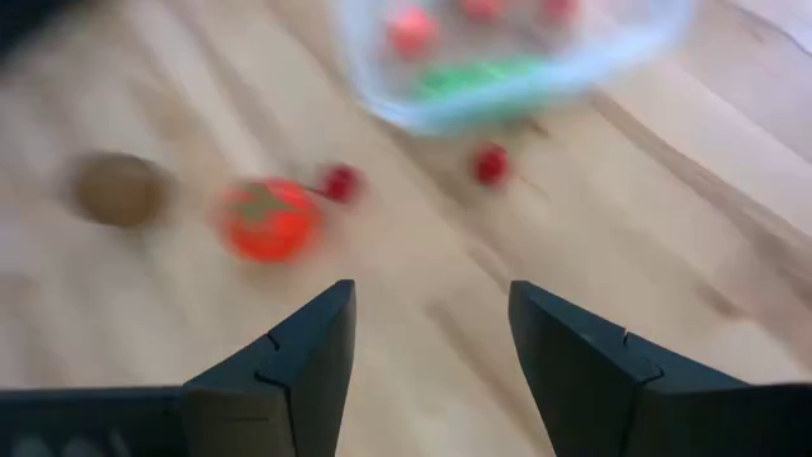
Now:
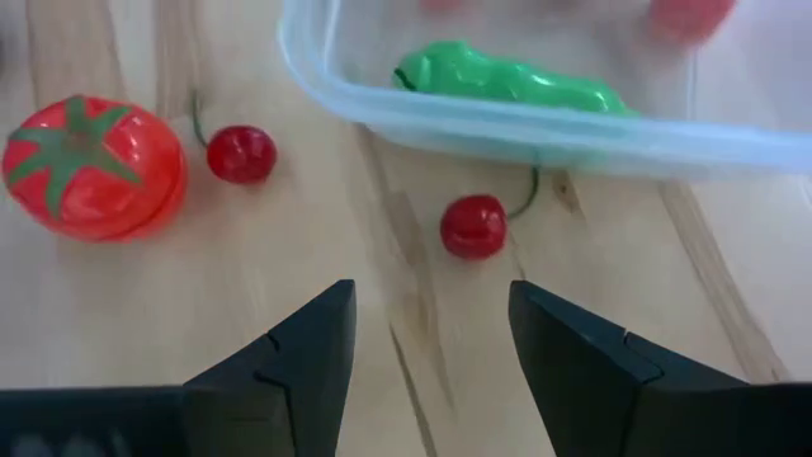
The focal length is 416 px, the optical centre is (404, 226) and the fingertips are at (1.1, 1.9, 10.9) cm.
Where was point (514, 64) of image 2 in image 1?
[477, 63]
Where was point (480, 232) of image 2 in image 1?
[500, 168]
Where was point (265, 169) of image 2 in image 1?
[359, 185]
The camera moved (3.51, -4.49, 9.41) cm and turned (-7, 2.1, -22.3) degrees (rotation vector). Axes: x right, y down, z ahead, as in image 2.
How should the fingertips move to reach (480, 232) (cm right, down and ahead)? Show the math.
Same point in image 1: (500, 168)
Lens distortion: small
Corrected for the turn = (500, 168) rotated by (7, -2.1, 22.3) degrees = (511, 156)
Parallax in y = 156 - 232 = -76 px
Pixels from centre = 156 - 226 = -70 px
Depth = (focal length * move down - pixels from centre * move ahead) / parallax = (416 * (-4.49) - (-70) * 9.41) / (-76) = (-1867.84 - (-658.7)) / (-76) = -1209.14 / (-76) = 15.9 cm
Right of the camera = (x - centre x) * depth / focal length = (480 - 404) * 15.9 / 416 = 2.9 cm
Down from the camera = (y - centre y) * depth / focal length = (232 - 226) * 15.9 / 416 = 0.2 cm
From the fingertips = (right, down, depth) - fingertips = (2.9, 0.2, 15.9) - (1.1, 1.9, 10.9) = (1.8, -1.7, 5.0) cm
Between the fingers? no
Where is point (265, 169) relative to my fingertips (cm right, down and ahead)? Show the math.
Same point in image 1: (359, 185)
Lens distortion: small
Corrected for the turn = (359, 185) rotated by (7, -2.1, 22.3) degrees = (372, 116)
Parallax in x = 372 - 265 = 107 px
Pixels from centre = 372 - 404 = -32 px
Depth = (focal length * move right - pixels from centre * move ahead) / parallax = (416 * 3.51 - (-32) * 9.41) / 107 = (1460.16 - (-301.12)) / 107 = 1761.28 / 107 = 16.5 cm
Right of the camera = (x - centre x) * depth / focal length = (265 - 404) * 16.5 / 416 = -5.5 cm
Down from the camera = (y - centre y) * depth / focal length = (169 - 226) * 16.5 / 416 = -2.3 cm
From the fingertips = (right, down, depth) - fingertips = (-5.5, -2.3, 16.5) - (1.1, 1.9, 10.9) = (-6.6, -4.2, 5.6) cm
Between the fingers? no
